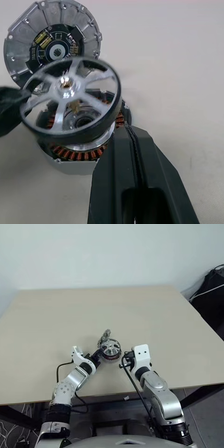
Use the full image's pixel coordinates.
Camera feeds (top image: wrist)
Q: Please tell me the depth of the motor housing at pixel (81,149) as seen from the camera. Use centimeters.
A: about 15.1 cm
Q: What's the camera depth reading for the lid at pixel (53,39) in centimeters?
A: about 16.0 cm
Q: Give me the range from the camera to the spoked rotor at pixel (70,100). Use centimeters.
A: about 12.4 cm
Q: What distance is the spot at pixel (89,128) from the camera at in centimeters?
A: about 10.1 cm
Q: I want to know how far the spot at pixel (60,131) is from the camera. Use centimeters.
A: about 10.3 cm
